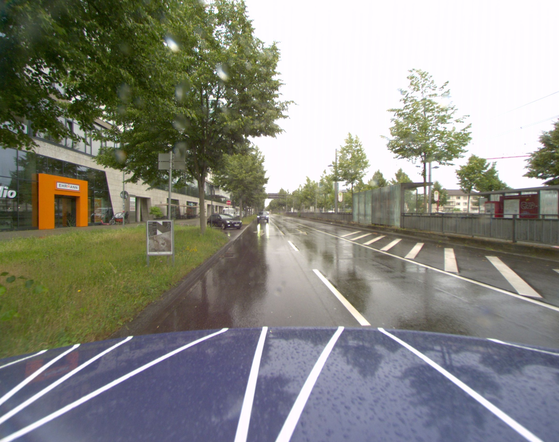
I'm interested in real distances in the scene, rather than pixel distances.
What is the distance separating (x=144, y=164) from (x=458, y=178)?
87.9 ft

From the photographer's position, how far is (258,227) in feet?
119

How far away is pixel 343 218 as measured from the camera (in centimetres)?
2341

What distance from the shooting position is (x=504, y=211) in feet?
66.3

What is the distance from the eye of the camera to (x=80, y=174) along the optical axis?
98.3 ft

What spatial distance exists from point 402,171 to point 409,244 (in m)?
48.8

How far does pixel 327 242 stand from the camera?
11895 millimetres

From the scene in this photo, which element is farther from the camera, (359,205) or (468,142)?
(359,205)

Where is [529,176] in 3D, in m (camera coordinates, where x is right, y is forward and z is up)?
(27.27, 26.47, 4.96)

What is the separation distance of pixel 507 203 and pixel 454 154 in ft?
45.7

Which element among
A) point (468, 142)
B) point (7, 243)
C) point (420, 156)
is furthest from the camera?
point (420, 156)

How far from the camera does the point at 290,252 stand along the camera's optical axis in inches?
368

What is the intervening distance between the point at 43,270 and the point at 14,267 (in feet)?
3.76

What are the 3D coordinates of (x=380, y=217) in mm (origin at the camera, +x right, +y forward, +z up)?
(6949, 16135, 258)

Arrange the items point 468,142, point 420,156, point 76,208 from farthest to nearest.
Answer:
point 76,208, point 420,156, point 468,142

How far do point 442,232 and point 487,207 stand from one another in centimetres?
1562

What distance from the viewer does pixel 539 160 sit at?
24846 mm

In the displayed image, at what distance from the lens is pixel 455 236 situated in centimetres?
1002

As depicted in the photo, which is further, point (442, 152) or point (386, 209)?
point (386, 209)

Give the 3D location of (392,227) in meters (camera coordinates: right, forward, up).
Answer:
(7.04, 14.69, -0.41)

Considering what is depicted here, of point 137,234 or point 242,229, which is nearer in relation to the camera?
point 137,234

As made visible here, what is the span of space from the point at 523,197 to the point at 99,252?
27774 mm

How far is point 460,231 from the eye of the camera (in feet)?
32.0
